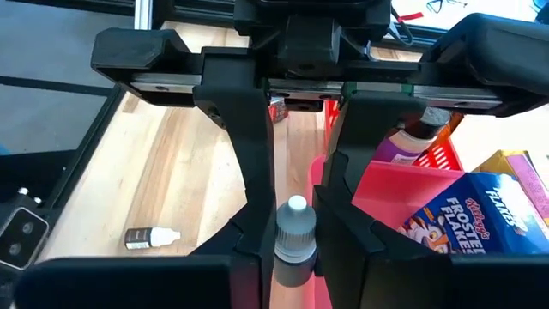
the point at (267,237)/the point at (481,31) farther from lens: the point at (481,31)
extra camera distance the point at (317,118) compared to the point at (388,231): 33.7 cm
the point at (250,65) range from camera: 11.4 cm
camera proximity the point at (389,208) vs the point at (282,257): the point at (282,257)
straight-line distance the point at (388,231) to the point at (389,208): 28.4 cm
